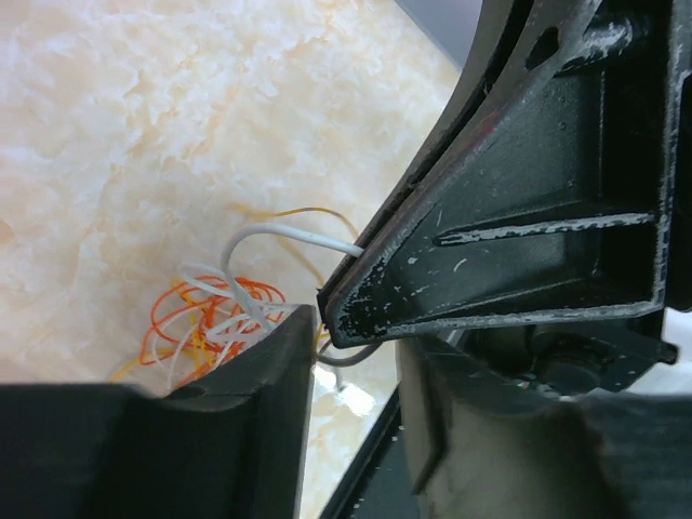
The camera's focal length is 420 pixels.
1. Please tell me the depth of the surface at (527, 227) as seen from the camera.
9.9 centimetres
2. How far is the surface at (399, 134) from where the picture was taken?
41.5 centimetres
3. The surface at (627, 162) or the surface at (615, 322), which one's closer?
The surface at (627, 162)
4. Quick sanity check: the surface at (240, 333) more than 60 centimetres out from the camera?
No
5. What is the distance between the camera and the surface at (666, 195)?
9.1 centimetres
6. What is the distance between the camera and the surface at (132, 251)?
28.2 centimetres
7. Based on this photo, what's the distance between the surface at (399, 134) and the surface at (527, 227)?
33.7 centimetres
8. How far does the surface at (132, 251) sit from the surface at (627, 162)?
28.1 centimetres
